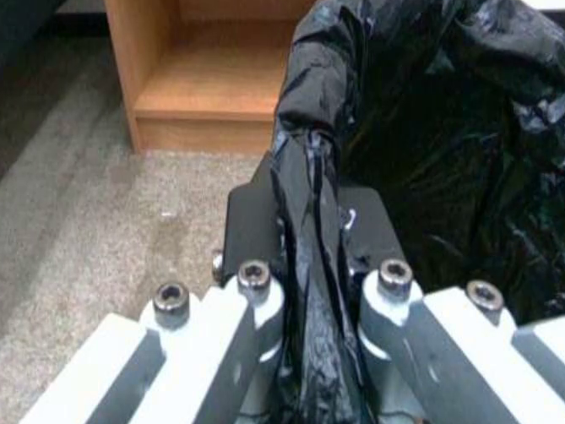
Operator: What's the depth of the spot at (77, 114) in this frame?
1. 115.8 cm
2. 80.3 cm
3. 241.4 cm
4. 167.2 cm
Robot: 2
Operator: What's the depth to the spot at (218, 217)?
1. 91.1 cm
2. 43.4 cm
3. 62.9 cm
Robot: 3
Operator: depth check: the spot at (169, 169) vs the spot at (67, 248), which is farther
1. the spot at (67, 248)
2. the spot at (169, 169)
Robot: 2
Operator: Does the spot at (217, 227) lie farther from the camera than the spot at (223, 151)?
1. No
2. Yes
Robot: 1
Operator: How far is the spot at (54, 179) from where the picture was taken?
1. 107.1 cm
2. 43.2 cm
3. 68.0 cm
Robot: 3
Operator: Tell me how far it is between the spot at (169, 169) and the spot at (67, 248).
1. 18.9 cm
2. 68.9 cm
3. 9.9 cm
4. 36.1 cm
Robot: 1
